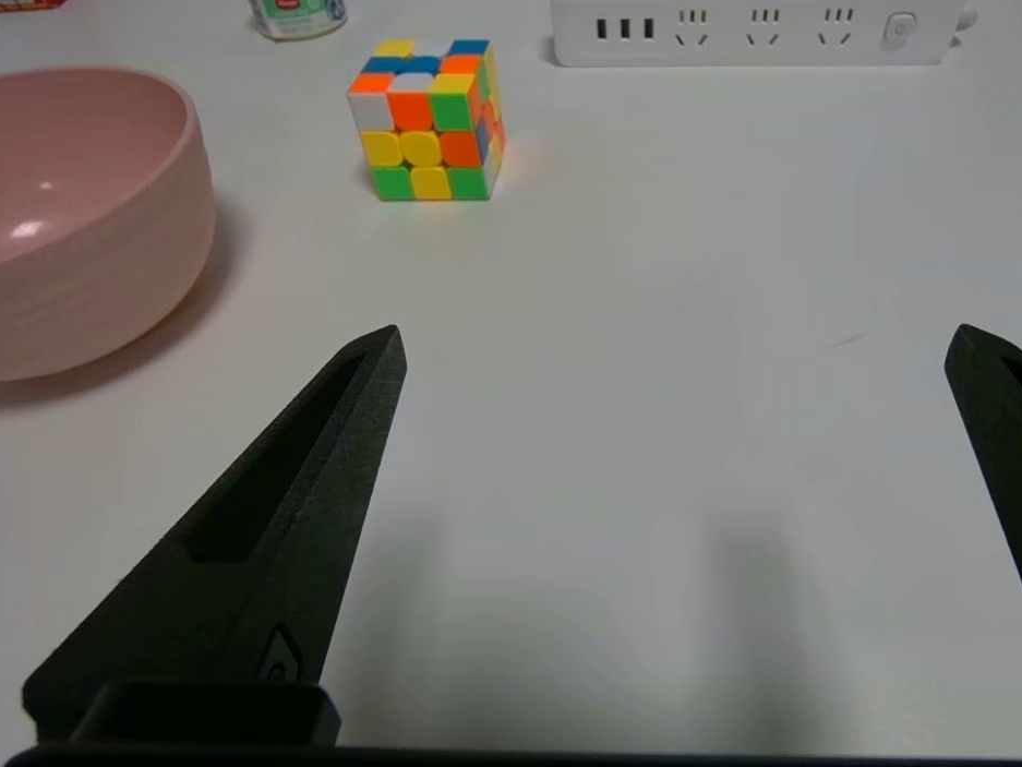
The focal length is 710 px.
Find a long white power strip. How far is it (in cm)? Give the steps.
Position in the image: (758, 22)
Edge pixels: (552, 24), (960, 24)
Span in the image = 960 - 552 = 408 px
Real span: about 24.1 cm
Distance = focal length * real span / span in the image = 710 * 24.1 / 408 = 41.9 cm
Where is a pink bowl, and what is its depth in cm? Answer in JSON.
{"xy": [38, 217], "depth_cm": 31.8}
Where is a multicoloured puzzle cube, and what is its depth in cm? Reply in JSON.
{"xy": [431, 118], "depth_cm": 31.7}
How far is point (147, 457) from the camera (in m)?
0.252
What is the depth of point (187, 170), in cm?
25.5
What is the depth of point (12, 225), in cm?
31.3
